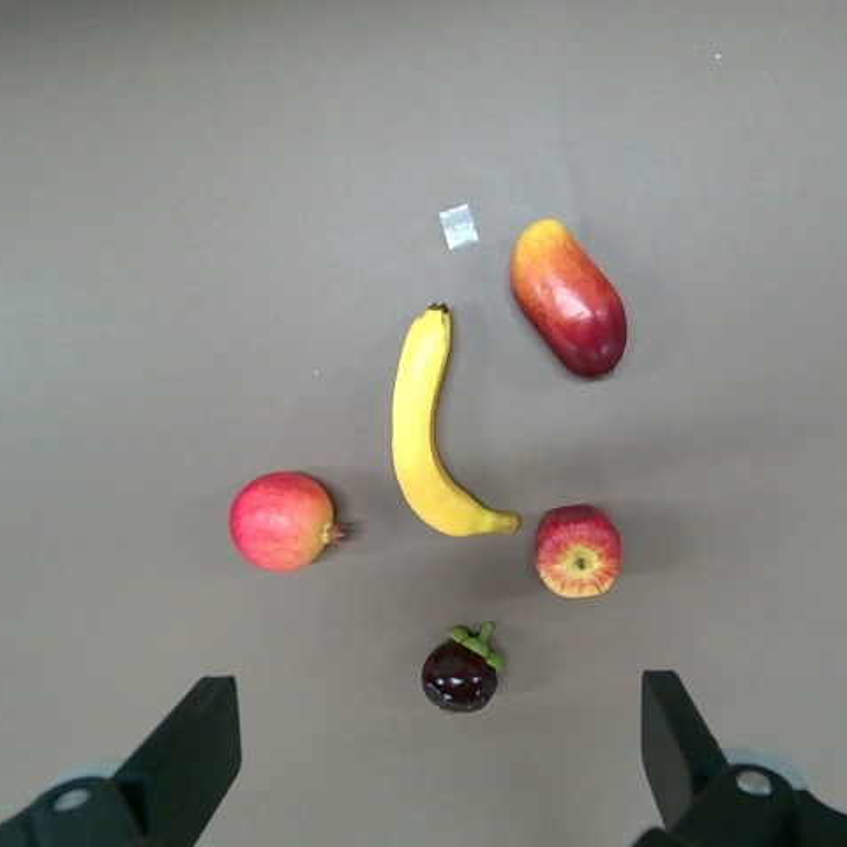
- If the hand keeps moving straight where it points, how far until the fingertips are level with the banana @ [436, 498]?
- 36.4 centimeters.
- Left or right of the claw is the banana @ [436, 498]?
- Left.
